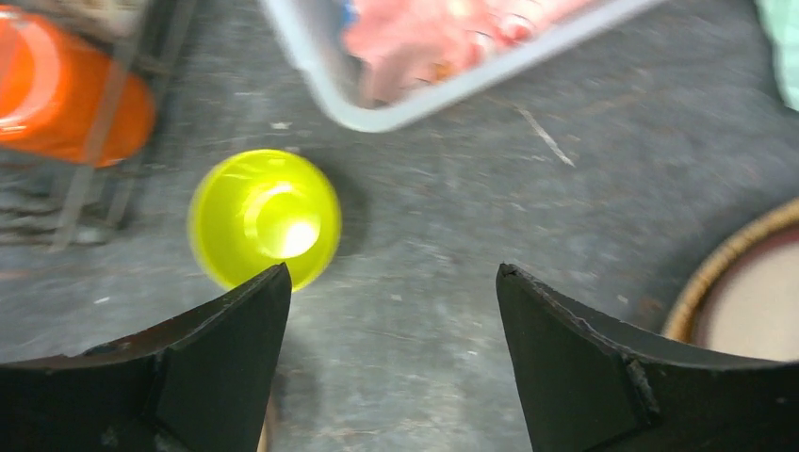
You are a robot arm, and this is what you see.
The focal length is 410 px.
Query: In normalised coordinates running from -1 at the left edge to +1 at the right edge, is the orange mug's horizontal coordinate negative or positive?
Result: negative
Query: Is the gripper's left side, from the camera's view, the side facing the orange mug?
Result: yes
